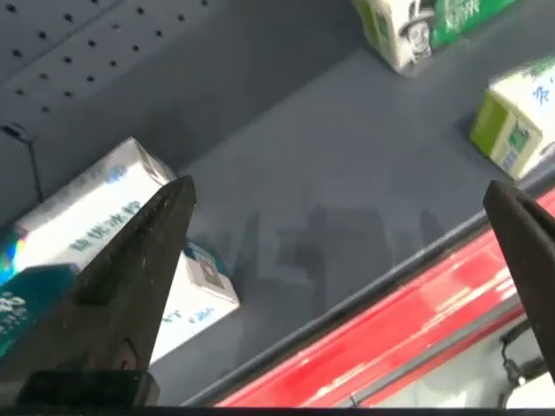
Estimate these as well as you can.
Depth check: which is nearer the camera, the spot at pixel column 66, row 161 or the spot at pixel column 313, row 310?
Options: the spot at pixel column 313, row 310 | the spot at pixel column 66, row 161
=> the spot at pixel column 313, row 310
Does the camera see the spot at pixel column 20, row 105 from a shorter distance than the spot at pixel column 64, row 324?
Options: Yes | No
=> No
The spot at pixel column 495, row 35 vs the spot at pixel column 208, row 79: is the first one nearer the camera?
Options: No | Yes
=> Yes
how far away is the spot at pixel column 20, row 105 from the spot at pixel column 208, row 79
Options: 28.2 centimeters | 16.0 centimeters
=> 16.0 centimeters
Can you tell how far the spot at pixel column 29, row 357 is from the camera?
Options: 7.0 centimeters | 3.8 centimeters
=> 7.0 centimeters
